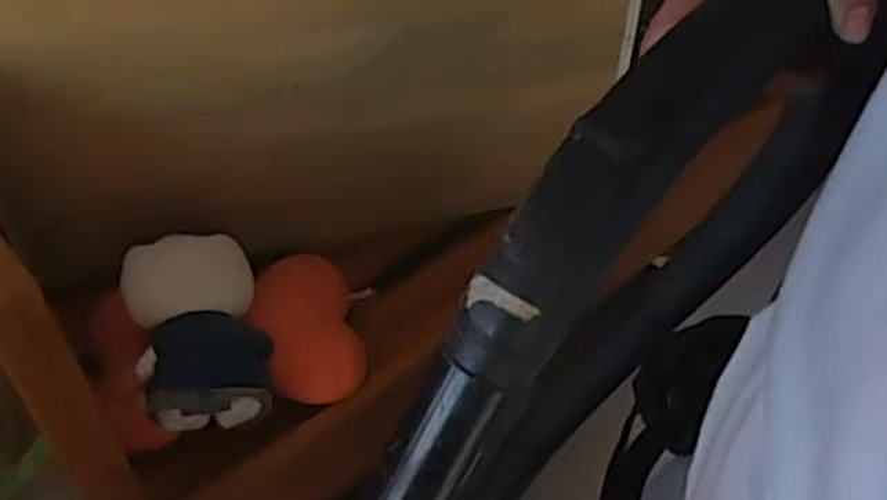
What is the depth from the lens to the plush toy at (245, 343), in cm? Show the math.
Opposite edges: (92, 343), (363, 343)
True size across the view ≈ 27.7 cm
Size in the image = 363 - 92 = 271 px
Focal length ≈ 880 px
Distance = focal length * true size / size in the image = 880 * 27.7 / 271 = 89.9 cm
